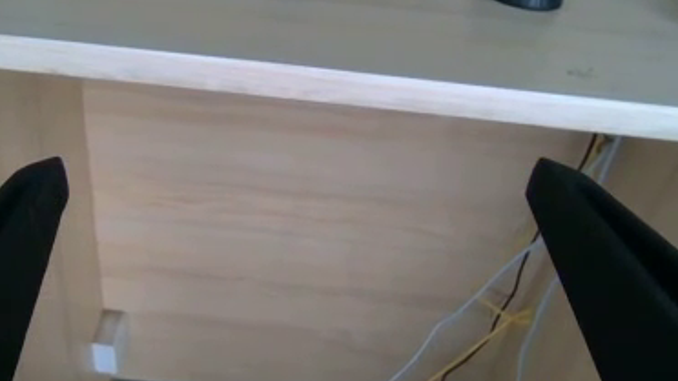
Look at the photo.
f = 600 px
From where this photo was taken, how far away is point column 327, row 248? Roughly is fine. The depth is 100 cm.
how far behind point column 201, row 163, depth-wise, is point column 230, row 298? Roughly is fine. 18 cm, approximately.
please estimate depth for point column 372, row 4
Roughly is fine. Estimated at 40 cm.
